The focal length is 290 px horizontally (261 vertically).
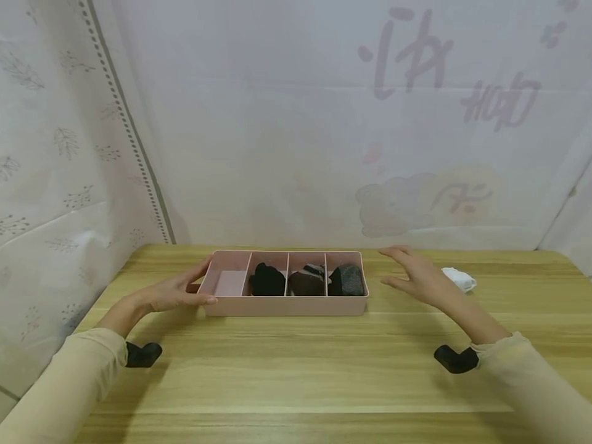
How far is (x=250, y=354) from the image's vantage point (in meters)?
0.47

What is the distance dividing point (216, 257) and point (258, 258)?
86 millimetres

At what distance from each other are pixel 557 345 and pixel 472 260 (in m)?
0.23

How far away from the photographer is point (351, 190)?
53.8cm

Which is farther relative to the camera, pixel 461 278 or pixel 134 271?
pixel 134 271

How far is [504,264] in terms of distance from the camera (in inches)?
24.56

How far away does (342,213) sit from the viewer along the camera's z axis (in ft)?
1.91

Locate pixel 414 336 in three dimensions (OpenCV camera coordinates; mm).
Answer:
(206, 221, 483)

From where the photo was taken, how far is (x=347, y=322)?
0.51 meters

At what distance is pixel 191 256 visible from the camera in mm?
636

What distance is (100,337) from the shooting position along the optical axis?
0.36 m

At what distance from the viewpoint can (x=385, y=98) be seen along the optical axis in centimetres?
43.4

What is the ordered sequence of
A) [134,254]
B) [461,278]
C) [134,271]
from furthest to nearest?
[134,254]
[134,271]
[461,278]

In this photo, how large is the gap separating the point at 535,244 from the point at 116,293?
2.958 feet

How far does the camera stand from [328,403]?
1.329 ft

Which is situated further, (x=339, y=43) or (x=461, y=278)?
(x=461, y=278)

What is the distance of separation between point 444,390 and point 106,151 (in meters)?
0.69

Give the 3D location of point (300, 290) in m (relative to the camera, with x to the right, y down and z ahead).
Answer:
(0.010, 0.146, 0.550)

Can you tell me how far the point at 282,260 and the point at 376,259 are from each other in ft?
0.74

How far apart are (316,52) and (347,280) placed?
40.4cm

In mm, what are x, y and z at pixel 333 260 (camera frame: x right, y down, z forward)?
(78, 87, 585)

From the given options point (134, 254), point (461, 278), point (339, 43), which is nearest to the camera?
point (339, 43)
